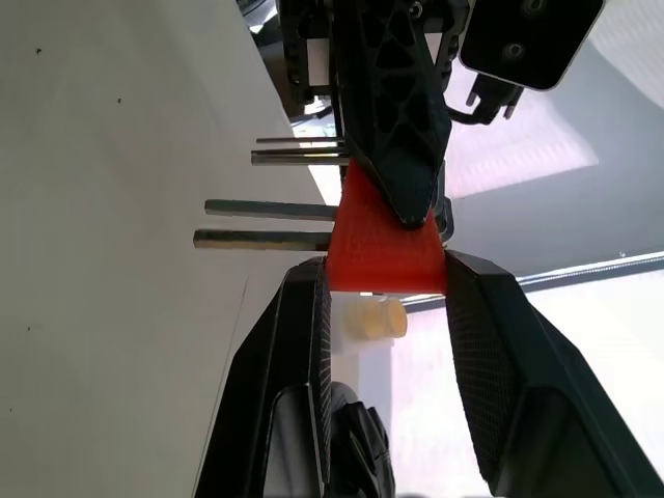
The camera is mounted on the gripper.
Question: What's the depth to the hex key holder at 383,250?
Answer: It's about 0.099 m away.

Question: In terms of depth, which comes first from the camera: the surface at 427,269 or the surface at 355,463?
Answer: Closer: the surface at 427,269

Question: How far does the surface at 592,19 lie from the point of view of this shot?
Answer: Somewhere near 0.132 m.

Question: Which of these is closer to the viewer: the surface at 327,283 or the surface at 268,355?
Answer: Looks like the surface at 268,355.

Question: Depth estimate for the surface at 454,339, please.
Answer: About 0.090 m from the camera.

